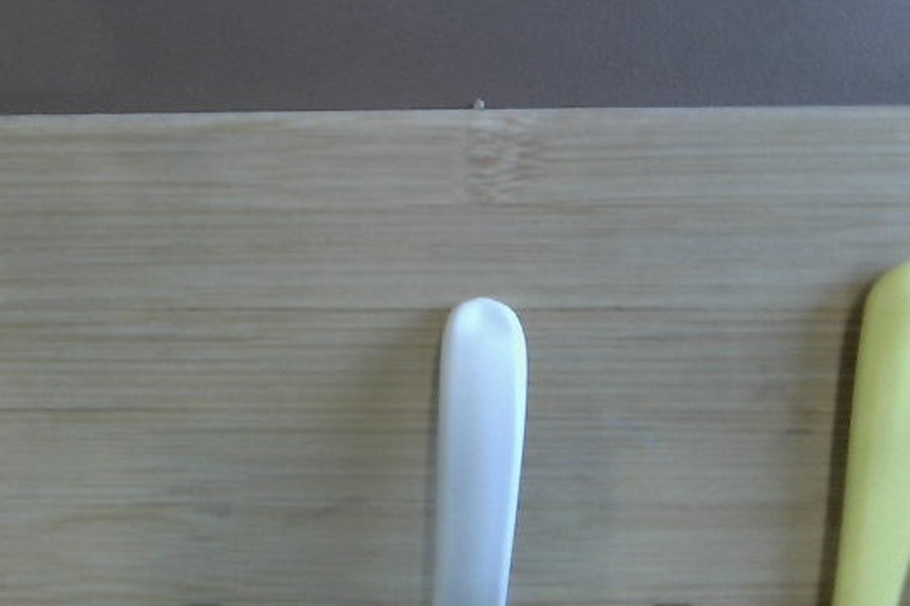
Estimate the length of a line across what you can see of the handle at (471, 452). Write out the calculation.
True span: about 1.7 cm
Opposite edges: (437, 451), (520, 454)
Span in the image = sqrt((520 - 437)^2 + (454 - 451)^2) = 83 px
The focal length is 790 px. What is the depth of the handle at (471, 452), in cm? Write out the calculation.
Depth = focal length * true span / span in the image = 790 * 1.7 / 83 = 16.2 cm
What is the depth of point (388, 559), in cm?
17.3
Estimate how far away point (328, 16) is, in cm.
17.6
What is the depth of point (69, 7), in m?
0.177
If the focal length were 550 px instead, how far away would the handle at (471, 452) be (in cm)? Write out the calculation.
Depth = focal length * true span / span in the image = 550 * 1.7 / 83 = 11.3 cm
